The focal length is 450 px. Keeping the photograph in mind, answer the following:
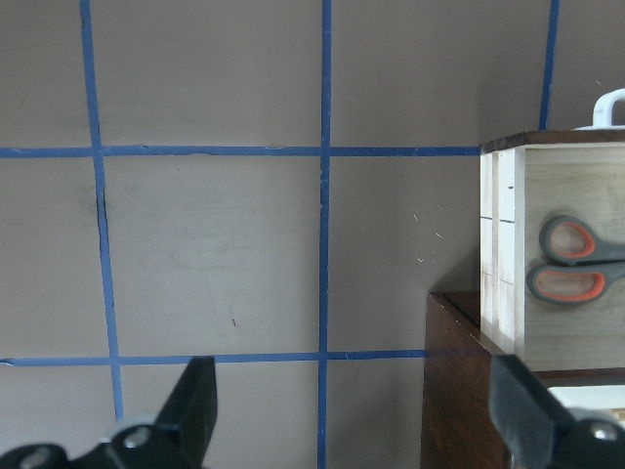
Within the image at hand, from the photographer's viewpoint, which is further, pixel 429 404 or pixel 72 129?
pixel 429 404

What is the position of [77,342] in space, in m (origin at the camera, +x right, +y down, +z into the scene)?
(-0.270, 0.123, 0.509)

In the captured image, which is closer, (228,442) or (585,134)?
(585,134)

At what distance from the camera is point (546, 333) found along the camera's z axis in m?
0.399

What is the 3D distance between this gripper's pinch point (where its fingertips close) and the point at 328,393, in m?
0.398

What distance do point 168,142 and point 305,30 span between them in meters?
0.186

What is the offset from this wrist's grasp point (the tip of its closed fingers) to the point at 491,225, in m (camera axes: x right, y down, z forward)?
(0.137, -0.065, 0.223)

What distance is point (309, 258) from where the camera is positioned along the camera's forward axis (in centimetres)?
51.0

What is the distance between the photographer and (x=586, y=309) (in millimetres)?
398

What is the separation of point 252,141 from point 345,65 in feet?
0.418

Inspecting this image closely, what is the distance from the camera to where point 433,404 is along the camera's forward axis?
1.670 ft

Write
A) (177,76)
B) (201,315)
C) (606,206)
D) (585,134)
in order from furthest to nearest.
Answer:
(201,315) → (177,76) → (606,206) → (585,134)

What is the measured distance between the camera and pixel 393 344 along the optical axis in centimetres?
53.1

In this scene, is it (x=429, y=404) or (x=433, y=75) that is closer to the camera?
(x=433, y=75)

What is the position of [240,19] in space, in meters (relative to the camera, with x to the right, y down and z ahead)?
(-0.079, -0.222, 0.469)

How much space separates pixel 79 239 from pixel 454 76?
44.5 centimetres

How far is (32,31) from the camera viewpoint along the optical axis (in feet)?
1.511

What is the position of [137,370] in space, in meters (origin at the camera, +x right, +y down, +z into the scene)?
(-0.206, 0.158, 0.518)

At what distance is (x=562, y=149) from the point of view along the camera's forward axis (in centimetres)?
37.8

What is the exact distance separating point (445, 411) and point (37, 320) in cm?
45.6

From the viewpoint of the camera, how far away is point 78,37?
0.462m

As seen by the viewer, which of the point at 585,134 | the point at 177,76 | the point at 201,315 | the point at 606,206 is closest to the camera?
the point at 585,134

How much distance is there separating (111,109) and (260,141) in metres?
0.158

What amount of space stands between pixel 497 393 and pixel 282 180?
382 millimetres

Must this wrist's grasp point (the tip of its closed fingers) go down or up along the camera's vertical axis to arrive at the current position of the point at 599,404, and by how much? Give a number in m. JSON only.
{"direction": "down", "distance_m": 0.061}

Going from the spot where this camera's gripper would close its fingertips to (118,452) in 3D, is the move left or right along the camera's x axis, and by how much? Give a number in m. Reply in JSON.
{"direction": "left", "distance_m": 0.054}

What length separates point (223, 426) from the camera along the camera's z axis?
53.4 centimetres
